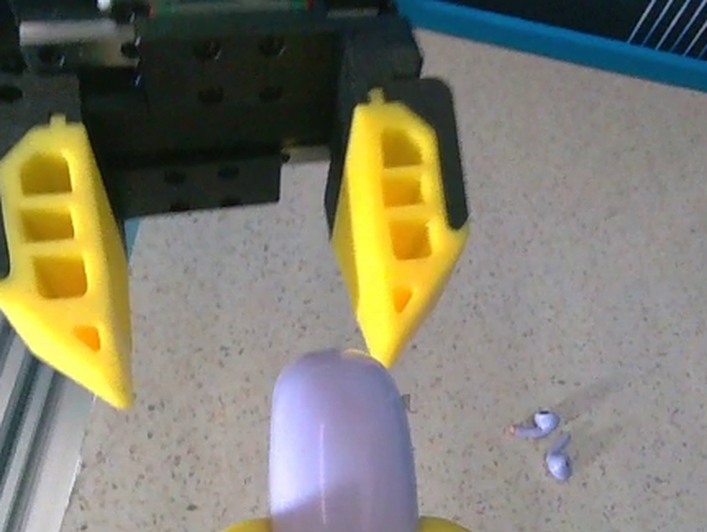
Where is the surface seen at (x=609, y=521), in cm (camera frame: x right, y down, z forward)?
(15.6, 15.5, 37.9)

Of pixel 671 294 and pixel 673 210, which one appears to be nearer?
pixel 671 294

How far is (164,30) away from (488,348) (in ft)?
1.093

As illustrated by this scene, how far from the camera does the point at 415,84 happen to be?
16.3 centimetres

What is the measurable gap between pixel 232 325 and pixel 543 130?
1.206 ft

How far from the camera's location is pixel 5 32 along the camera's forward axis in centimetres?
35.9

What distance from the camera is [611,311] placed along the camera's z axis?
0.489 metres

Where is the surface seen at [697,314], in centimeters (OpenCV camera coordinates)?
(27.2, 3.9, 50.8)

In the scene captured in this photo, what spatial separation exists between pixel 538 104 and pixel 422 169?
0.523 metres

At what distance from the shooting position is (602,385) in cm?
44.3

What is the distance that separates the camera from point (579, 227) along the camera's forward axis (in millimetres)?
541

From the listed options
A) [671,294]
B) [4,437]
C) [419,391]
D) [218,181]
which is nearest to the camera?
[218,181]

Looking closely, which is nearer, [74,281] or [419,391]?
[74,281]

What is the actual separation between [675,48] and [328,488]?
0.853m

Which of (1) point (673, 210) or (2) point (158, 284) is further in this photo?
(1) point (673, 210)

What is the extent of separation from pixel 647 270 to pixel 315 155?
1.346 ft

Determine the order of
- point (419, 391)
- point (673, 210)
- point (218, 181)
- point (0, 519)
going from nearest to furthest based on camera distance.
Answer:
point (218, 181) < point (0, 519) < point (419, 391) < point (673, 210)

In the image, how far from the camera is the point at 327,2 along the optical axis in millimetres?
176

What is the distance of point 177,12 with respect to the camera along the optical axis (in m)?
0.163

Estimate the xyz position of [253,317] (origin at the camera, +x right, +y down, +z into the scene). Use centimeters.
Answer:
(-6.5, 3.4, 41.2)

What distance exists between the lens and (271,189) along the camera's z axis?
20.8cm

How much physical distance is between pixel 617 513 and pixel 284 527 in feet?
1.210

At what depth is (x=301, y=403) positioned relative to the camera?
0.290 ft
